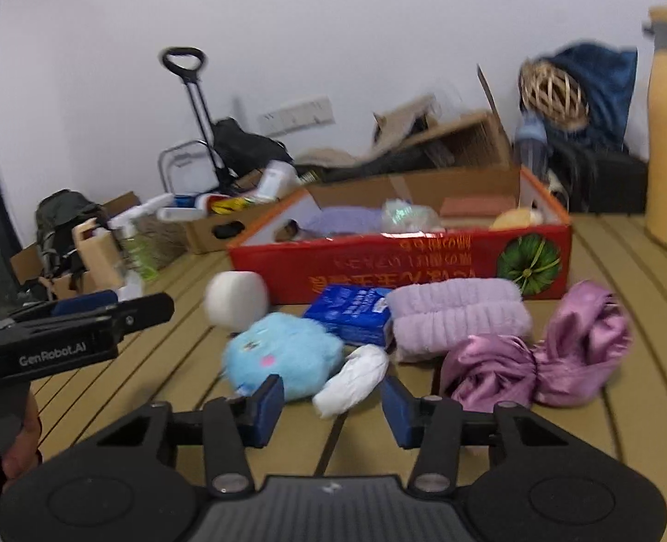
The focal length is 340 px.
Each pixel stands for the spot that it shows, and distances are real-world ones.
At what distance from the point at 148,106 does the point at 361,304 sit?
1344 millimetres

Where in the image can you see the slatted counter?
(643, 322)

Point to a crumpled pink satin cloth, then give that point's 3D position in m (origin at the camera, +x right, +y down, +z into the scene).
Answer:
(540, 360), at (0.119, 0.049, 0.166)

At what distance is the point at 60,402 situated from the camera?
0.914 ft

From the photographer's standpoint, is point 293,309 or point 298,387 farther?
point 293,309

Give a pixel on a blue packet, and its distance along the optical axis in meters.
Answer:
[350,312], 0.267 meters

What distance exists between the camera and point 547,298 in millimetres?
255

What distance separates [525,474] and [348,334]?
0.214 metres

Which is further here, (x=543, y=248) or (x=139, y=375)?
(x=139, y=375)

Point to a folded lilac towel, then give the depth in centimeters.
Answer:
(461, 319), 21.0 centimeters

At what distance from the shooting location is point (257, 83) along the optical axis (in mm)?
1005

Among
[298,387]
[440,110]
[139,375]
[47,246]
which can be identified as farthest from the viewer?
[47,246]

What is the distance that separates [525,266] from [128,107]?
1.521 meters

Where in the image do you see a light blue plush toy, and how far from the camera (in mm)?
[281,351], 226 mm

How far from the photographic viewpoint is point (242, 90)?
1.027 m

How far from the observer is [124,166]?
1288 mm

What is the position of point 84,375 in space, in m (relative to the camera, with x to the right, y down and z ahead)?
(-0.302, 0.118, 0.320)

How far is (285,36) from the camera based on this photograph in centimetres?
90.1

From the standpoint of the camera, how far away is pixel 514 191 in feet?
1.359

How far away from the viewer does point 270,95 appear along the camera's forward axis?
3.330 feet

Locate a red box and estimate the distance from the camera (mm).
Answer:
(424,264), 277 mm

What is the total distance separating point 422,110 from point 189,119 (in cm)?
88.7

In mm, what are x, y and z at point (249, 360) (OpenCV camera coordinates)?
(-58, 60, 224)
